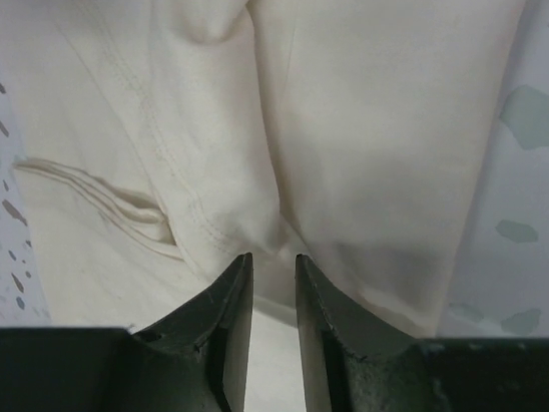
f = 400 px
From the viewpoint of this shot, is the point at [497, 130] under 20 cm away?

Yes.

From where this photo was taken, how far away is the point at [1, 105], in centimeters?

24.3 cm.

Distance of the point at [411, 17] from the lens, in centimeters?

11.3 cm.

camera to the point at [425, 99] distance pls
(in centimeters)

11.9 cm.

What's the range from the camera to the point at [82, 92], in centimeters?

18.6 cm.

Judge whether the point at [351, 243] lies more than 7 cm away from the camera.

Yes.

